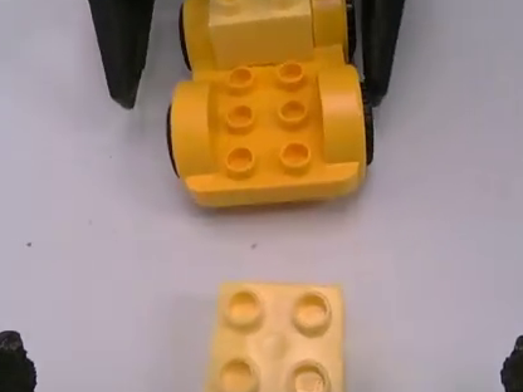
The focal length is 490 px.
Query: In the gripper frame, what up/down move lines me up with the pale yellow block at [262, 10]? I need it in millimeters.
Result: up by 54 millimeters
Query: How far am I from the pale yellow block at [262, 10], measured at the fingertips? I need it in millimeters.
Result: 104 millimeters
